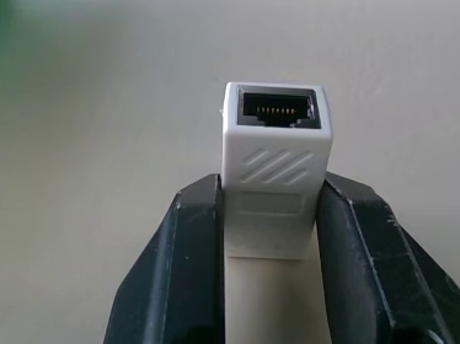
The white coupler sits 89mm from the camera.
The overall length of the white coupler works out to 37mm.
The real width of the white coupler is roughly 19mm.
